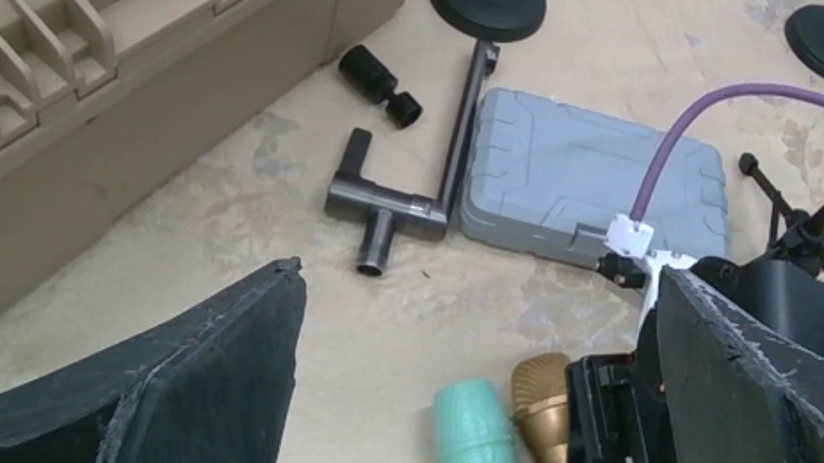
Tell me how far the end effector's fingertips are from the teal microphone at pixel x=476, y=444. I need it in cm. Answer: roughly 30.3 cm
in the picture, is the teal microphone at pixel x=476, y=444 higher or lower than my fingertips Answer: lower
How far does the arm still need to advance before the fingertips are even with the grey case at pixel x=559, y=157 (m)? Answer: roughly 0.287 m
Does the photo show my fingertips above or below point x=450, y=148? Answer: below
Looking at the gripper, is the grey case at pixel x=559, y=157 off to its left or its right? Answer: right
